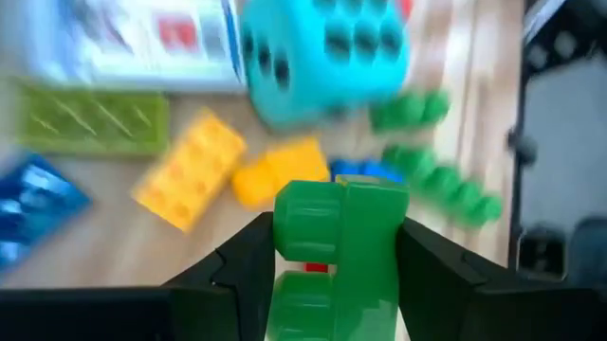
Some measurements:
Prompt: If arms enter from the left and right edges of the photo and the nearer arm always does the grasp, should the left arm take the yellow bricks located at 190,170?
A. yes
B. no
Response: A.

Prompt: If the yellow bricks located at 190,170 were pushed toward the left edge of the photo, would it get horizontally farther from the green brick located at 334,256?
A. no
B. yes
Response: B.

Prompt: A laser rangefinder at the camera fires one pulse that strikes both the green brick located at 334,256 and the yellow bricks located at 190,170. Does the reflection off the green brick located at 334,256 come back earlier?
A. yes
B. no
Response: A.

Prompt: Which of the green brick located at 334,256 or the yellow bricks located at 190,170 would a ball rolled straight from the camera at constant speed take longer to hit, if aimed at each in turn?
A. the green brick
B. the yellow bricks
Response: B.

